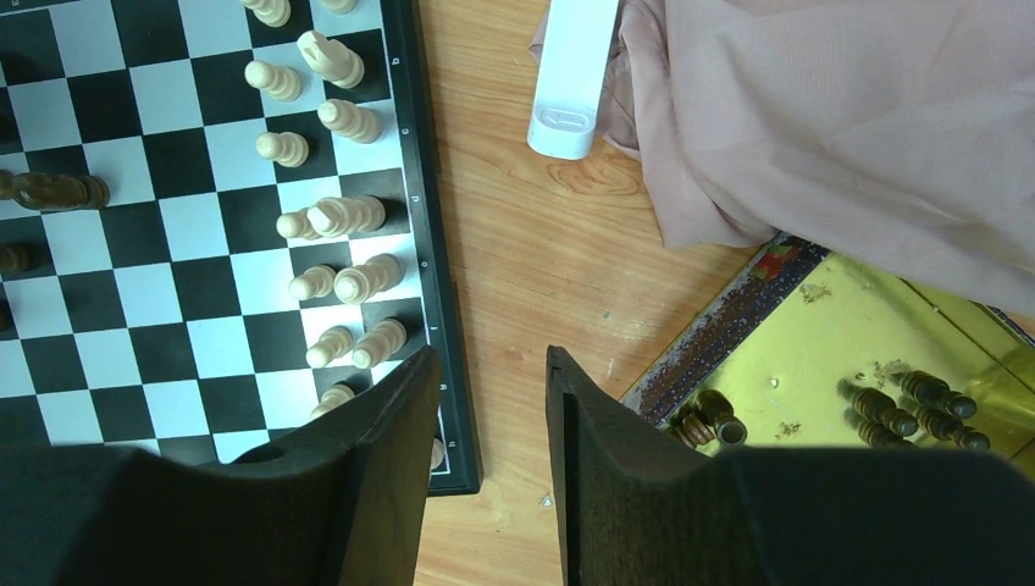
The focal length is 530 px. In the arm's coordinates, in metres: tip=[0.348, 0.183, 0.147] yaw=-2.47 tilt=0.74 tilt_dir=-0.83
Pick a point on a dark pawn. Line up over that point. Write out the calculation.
Dark pawn: at (925, 387)
Spot straight below the gripper: (518, 297)
Offset right in the image ≈ 0.201 m
Offset up in the image ≈ -0.041 m
Image right, in the arm's axes = (cos(yaw), sin(yaw)) = (cos(-2.47), sin(-2.47)) = (-0.783, -0.622)
Image up, in the arm's axes = (-sin(yaw), cos(yaw)) = (0.622, -0.783)
Move = offset right · image right + offset up · image up = 0.201 · (-0.783, -0.622) + (-0.041) · (0.622, -0.783) = (-0.183, -0.093) m
New position = tip + move = (0.348, 0.183) + (-0.183, -0.093) = (0.165, 0.090) m
Distance to move = √((-0.183)² + (-0.093)²) = 0.205 m
Lined up to begin with (within 0.02 m)? 0.205 ≥ 0.02, so no
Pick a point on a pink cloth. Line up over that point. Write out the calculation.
Pink cloth: at (824, 122)
Spot straight below the gripper: (518, 297)
Offset right in the image ≈ 0.102 m
Offset up in the image ≈ 0.070 m
Image right, in the arm's axes = (cos(yaw), sin(yaw)) = (cos(-2.47), sin(-2.47)) = (-0.783, -0.622)
Image up, in the arm's axes = (-sin(yaw), cos(yaw)) = (0.622, -0.783)
Move = offset right · image right + offset up · image up = 0.102 · (-0.783, -0.622) + 0.070 · (0.622, -0.783) = (-0.036, -0.118) m
New position = tip + move = (0.348, 0.183) + (-0.036, -0.118) = (0.312, 0.065) m
Distance to move = √((-0.036)² + (-0.118)²) = 0.123 m
Lined up to begin with (within 0.02 m)? 0.123 ≥ 0.02, so no
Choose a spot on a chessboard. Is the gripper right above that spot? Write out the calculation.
Chessboard: at (160, 335)
Spot straight below the gripper: (518, 297)
Offset right in the image ≈ -0.188 m
Offset up in the image ≈ -0.019 m
Image right, in the arm's axes = (cos(yaw), sin(yaw)) = (cos(-2.47), sin(-2.47)) = (-0.783, -0.622)
Image up, in the arm's axes = (-sin(yaw), cos(yaw)) = (0.622, -0.783)
Move = offset right · image right + offset up · image up = -0.188 · (-0.783, -0.622) + (-0.019) · (0.622, -0.783) = (0.135, 0.132) m
New position = tip + move = (0.348, 0.183) + (0.135, 0.132) = (0.483, 0.315) m
Distance to move = √(0.135² + 0.132²) = 0.189 m
Lined up (within 0.02 m)? 0.189 ≥ 0.02, so no
